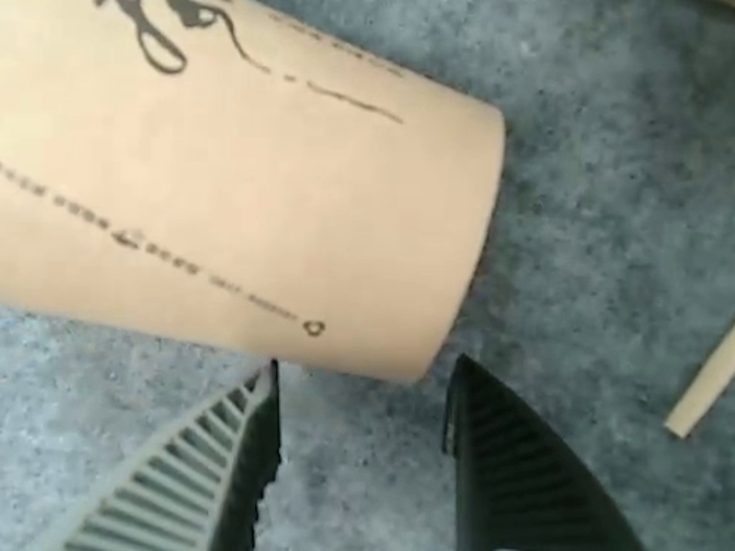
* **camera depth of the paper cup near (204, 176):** 9 centimeters
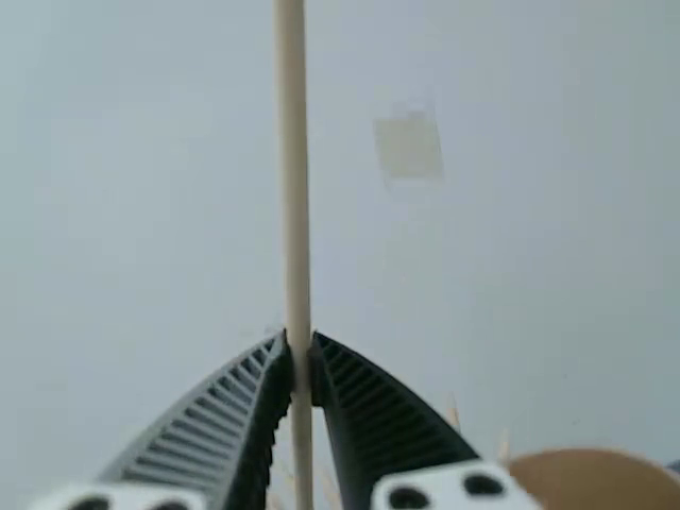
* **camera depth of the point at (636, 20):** 42 centimeters
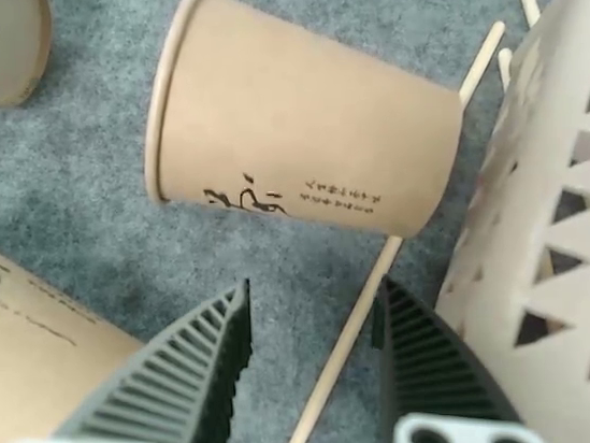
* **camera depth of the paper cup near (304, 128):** 14 centimeters
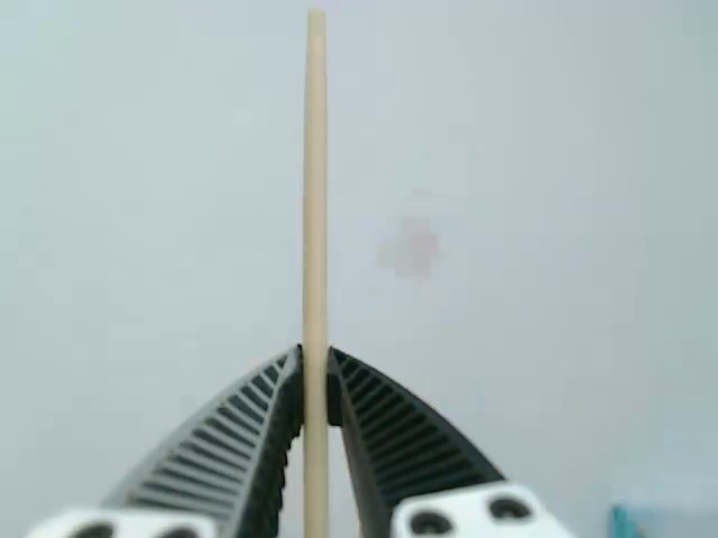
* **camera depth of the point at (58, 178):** 42 centimeters
